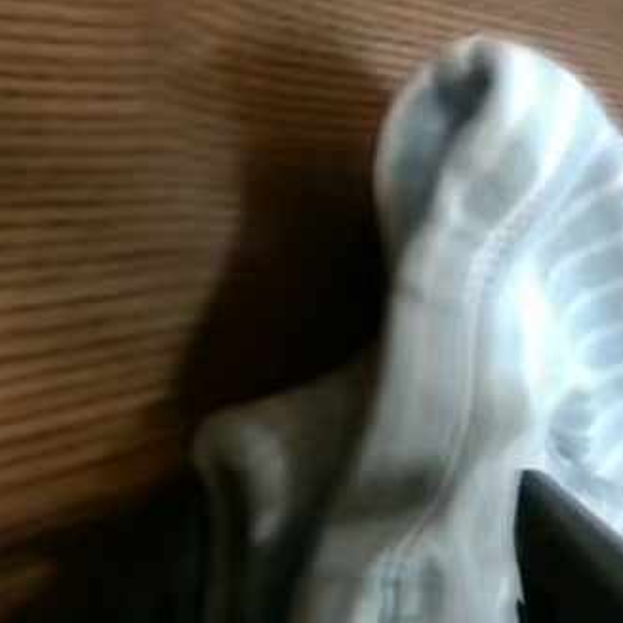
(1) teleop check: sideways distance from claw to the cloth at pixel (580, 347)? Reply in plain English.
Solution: Taken left-right from the claw, the cloth at pixel (580, 347) is located 2.0 inches right.
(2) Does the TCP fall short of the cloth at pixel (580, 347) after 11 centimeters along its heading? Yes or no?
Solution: no
